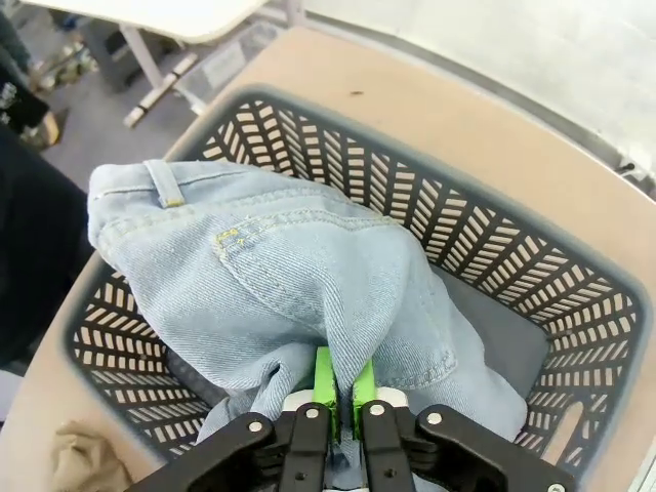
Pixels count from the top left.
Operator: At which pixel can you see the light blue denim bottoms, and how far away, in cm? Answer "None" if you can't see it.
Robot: 309,278, 13.4cm
